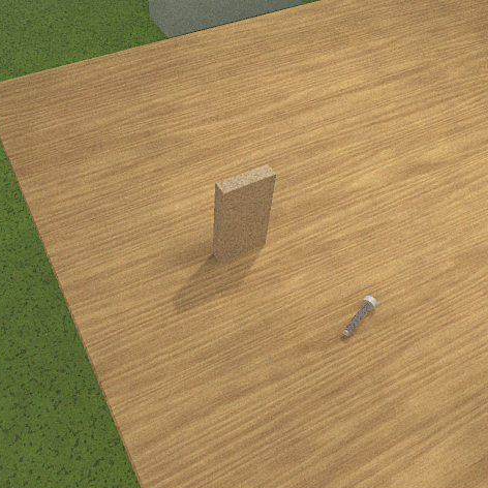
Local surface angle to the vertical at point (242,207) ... 0°
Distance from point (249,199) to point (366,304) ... 6.7 in
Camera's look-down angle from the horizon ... 51°
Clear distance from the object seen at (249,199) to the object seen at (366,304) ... 5.1 in
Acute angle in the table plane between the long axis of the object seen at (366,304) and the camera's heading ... 33°
